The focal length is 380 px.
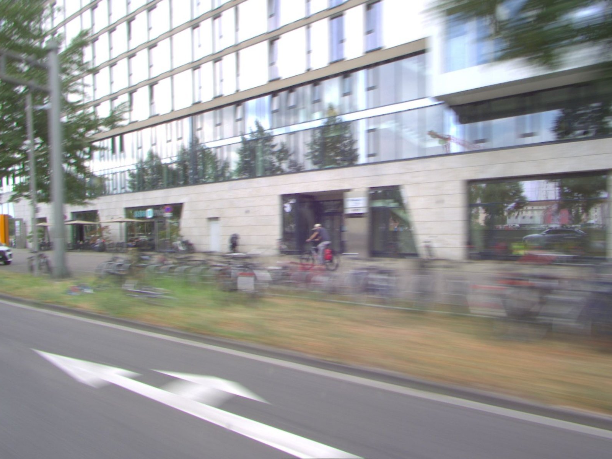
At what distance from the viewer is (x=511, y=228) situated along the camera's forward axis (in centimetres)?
2318

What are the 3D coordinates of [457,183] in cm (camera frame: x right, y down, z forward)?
(710, -208, 1728)

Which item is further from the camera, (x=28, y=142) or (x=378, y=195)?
(x=378, y=195)

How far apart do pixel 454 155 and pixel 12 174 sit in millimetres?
18897

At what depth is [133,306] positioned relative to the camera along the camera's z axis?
298 inches

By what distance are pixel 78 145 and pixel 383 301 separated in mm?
15822

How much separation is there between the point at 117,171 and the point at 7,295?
27.3 m

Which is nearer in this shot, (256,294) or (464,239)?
(256,294)

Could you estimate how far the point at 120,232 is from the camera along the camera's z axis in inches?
1358

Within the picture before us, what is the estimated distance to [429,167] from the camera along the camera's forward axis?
1807 cm

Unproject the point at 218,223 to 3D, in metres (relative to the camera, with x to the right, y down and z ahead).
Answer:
(-6.23, -0.41, 27.36)

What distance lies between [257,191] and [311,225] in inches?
175

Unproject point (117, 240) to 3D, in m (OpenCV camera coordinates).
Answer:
(-16.86, 0.91, 34.75)

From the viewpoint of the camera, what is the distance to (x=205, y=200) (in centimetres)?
2776

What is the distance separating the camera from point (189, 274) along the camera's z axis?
1026cm

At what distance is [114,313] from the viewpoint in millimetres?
7282

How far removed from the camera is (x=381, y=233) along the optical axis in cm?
2070

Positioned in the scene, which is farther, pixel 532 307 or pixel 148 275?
pixel 148 275

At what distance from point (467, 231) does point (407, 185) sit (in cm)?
365

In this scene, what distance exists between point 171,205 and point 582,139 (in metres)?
26.8

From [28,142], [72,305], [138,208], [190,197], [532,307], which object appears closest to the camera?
[532,307]

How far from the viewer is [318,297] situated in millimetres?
8111

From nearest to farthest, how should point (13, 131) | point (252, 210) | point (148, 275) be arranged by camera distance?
1. point (148, 275)
2. point (13, 131)
3. point (252, 210)
